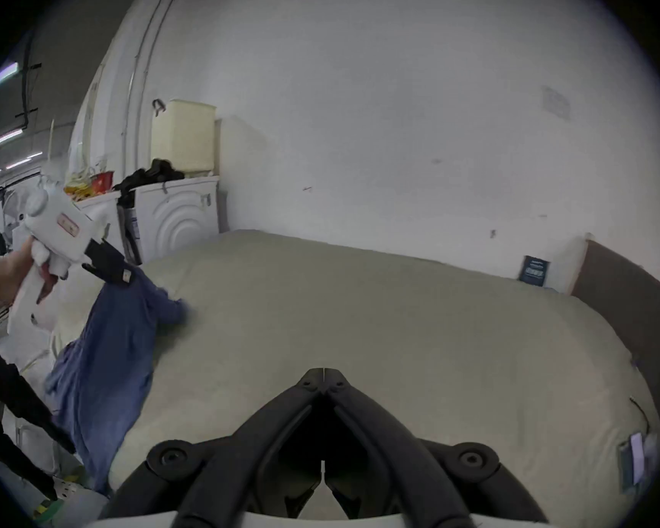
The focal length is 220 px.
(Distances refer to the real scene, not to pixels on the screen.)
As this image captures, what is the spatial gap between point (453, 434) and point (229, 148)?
1.69m

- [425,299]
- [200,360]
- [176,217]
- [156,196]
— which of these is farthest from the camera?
[176,217]

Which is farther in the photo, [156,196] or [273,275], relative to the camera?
[156,196]

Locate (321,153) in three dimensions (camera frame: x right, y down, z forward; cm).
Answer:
(-4.2, -58.0, 104.3)

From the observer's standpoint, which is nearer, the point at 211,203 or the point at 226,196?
the point at 211,203

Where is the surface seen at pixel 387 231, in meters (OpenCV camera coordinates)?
(0.286, -0.164, 1.049)

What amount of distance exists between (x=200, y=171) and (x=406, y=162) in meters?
1.20

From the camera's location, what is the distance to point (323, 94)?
0.92 m

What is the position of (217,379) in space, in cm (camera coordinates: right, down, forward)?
(-19.0, 19.2, 29.9)

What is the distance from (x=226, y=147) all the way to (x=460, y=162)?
1407mm

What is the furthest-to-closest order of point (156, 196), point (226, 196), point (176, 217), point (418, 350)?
point (226, 196) > point (176, 217) > point (156, 196) > point (418, 350)

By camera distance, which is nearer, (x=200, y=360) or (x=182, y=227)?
(x=200, y=360)

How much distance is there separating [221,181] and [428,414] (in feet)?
5.34

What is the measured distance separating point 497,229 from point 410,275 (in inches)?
21.53

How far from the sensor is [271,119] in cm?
107.0

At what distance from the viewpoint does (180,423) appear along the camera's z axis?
8.15 inches

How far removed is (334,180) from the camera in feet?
3.50

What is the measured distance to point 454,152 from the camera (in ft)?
2.65

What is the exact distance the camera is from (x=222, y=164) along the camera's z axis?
129.7 centimetres

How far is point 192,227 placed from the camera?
1.08m

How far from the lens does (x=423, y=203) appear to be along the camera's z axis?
943 mm

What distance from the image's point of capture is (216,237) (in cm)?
110.9

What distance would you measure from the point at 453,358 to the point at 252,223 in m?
1.32
